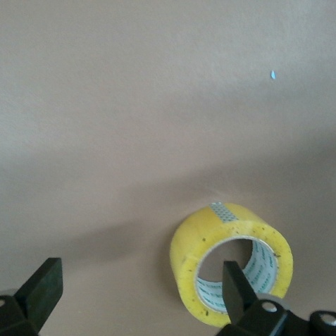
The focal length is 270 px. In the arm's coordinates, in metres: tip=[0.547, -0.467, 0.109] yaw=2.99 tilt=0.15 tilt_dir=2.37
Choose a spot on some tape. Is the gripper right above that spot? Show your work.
Tape: at (198, 238)
Going straight down, the gripper lands at: (135, 214)
Error right in the image ≈ 0.053 m
Error up in the image ≈ -0.010 m
Image right, in the arm's axes = (cos(yaw), sin(yaw)) = (cos(2.99), sin(2.99)) = (-0.989, 0.151)
Image up, in the arm's axes = (-sin(yaw), cos(yaw)) = (-0.151, -0.989)
Move = error right × image right + error up × image up = 0.053 × (-0.989, 0.151) + (-0.010) × (-0.151, -0.989) = (-0.051, 0.018) m
New position = tip + move = (0.547, -0.467) + (-0.051, 0.018) = (0.496, -0.449) m
Length of the move = √((-0.051)² + 0.018²) = 0.054 m
Lined up (within 0.02 m)? 0.054 ≥ 0.02, so no
